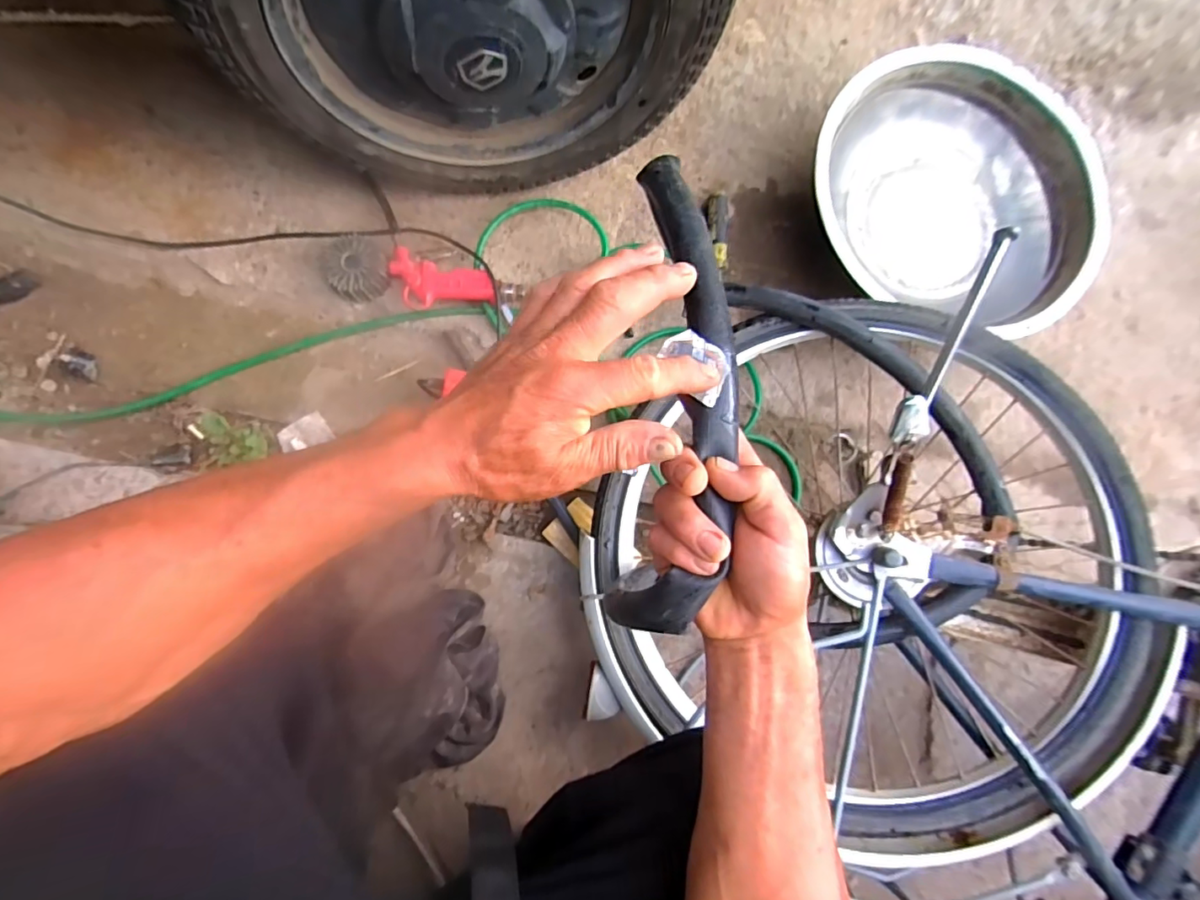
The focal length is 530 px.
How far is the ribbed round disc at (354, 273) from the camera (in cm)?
63.4
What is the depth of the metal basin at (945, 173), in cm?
70.0
